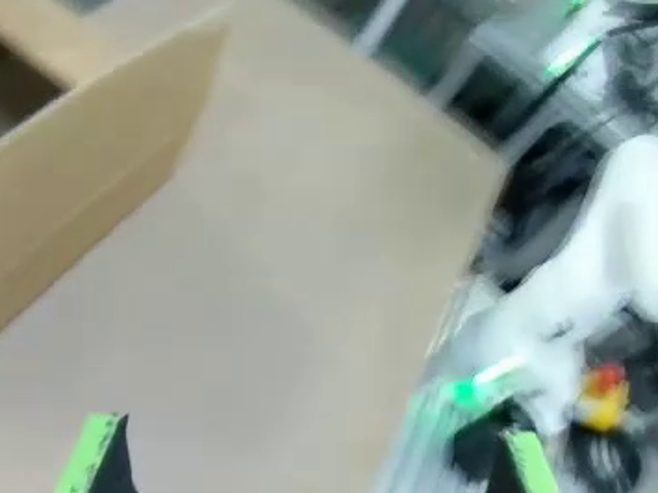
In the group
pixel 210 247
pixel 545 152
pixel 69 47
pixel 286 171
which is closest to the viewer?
pixel 69 47

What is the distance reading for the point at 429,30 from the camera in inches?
113.31

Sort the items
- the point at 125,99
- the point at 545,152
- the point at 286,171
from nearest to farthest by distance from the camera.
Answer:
the point at 125,99
the point at 286,171
the point at 545,152

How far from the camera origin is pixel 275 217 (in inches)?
29.63

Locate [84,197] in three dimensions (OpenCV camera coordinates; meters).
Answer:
(-0.200, -0.042, 0.528)

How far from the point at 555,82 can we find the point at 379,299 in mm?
1153

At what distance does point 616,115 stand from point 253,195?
52.59 inches

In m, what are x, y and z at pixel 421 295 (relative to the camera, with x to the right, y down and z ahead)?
(0.110, 0.057, 0.788)

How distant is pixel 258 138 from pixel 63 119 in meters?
0.406

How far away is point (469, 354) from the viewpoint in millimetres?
930

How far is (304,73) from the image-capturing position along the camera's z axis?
93.5 centimetres

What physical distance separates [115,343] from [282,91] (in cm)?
44.8

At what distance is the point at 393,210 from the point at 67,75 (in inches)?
17.47

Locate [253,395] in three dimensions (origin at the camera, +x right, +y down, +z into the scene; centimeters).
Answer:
(-6.9, 13.8, 61.1)

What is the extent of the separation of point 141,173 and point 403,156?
0.416 metres

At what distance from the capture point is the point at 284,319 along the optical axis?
2.224ft

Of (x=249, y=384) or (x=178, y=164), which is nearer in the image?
(x=249, y=384)

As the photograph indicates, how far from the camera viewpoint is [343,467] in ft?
2.002

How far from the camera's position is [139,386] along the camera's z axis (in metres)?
0.564

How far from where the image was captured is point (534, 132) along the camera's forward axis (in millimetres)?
1764

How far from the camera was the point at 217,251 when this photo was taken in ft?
2.262

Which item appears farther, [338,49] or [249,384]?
[338,49]

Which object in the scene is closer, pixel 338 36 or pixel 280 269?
pixel 280 269
